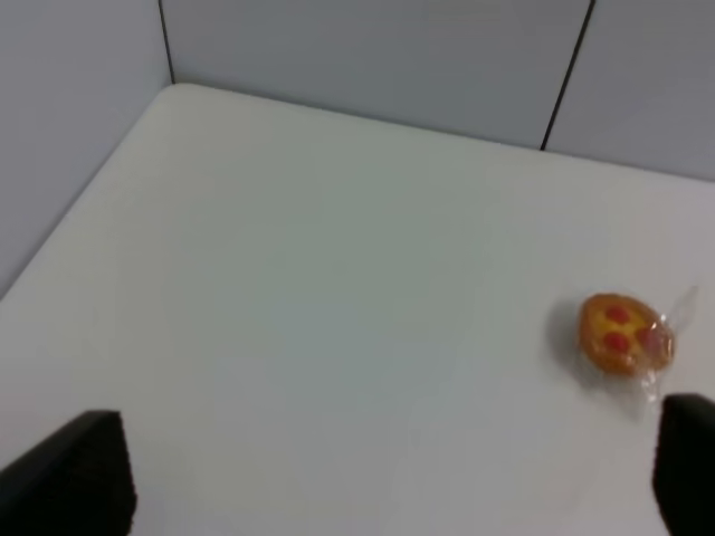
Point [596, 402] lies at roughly 47 cm from the camera.
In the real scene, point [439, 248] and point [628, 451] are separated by 21 cm, point to point.
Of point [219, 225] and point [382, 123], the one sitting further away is point [382, 123].
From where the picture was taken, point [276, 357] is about 46 cm away.
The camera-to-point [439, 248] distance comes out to 56 cm.
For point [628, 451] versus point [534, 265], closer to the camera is point [628, 451].
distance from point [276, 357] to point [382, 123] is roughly 30 cm
